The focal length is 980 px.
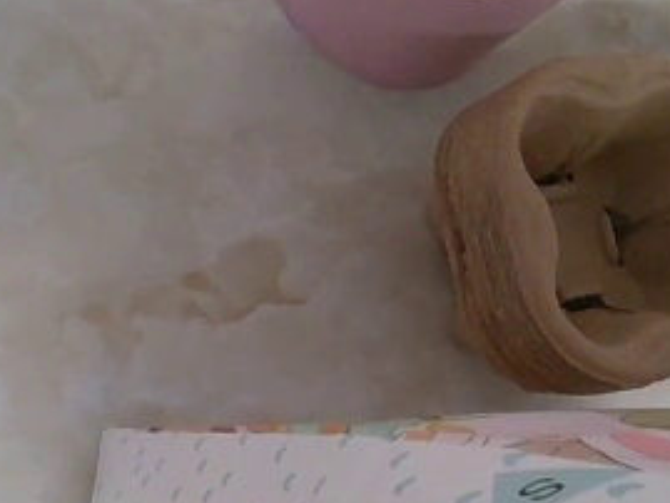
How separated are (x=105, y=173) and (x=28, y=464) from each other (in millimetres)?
99

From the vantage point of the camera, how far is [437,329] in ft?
1.204

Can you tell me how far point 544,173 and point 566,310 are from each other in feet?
0.160

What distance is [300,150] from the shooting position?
0.360 metres

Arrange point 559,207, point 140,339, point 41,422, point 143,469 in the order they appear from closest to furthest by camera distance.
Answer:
point 143,469 < point 41,422 < point 140,339 < point 559,207

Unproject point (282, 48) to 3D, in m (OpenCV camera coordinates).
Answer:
(-0.020, -0.074, 0.368)

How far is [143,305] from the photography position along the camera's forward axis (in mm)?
318

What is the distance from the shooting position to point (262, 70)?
0.361m

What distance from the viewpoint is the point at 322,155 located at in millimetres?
363

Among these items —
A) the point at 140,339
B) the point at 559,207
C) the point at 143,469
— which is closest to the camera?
the point at 143,469

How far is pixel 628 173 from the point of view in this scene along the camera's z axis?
359 mm

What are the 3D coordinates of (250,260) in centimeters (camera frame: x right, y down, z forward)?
(-3.0, 0.3, 34.0)

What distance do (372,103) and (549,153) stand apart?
0.073m

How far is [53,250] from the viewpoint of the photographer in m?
0.310

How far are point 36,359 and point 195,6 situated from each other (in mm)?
140

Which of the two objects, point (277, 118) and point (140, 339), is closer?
point (140, 339)

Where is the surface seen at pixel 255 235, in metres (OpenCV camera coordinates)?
(-0.028, -0.005, 0.343)

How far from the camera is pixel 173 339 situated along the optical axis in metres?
0.320

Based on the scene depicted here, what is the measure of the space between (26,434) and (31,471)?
0.011 meters

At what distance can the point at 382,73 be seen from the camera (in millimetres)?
373

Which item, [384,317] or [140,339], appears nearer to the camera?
[140,339]

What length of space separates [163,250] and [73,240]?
30 millimetres

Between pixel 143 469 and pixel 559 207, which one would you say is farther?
pixel 559 207
